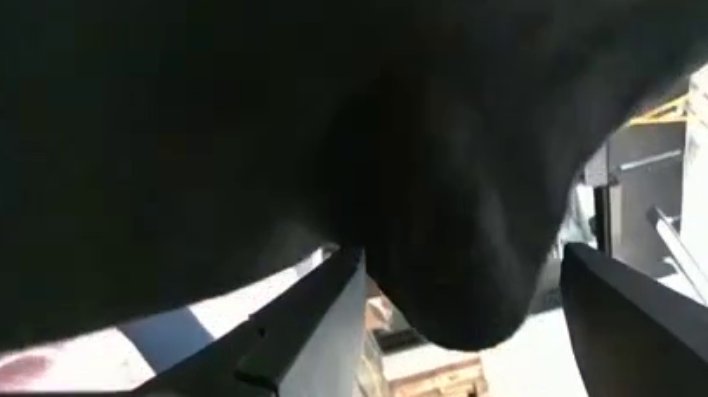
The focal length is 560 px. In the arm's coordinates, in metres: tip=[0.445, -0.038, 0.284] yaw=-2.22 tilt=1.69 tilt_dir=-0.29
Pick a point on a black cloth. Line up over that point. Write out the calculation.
Black cloth: pixel (262, 63)
Going straight down, the gripper lands at: (472, 263)
Gap right in the image ≈ -0.049 m
Gap up in the image ≈ -0.001 m
Image right, in the arm's axes = (cos(yaw), sin(yaw)) = (cos(-2.22), sin(-2.22)) = (-0.605, -0.797)
Image up, in the arm's axes = (-sin(yaw), cos(yaw)) = (0.797, -0.605)
Move = gap right × image right + gap up × image up = -0.049 × (-0.605, -0.797) + (-0.001) × (0.797, -0.605) = (0.029, 0.040) m
Goal = tip + move = (0.445, -0.038) + (0.029, 0.040) = (0.474, 0.002) m
Length of the move = √(0.029² + 0.040²) = 0.049 m
Lined up already (within 0.02 m)? 0.049 ≥ 0.02, so no
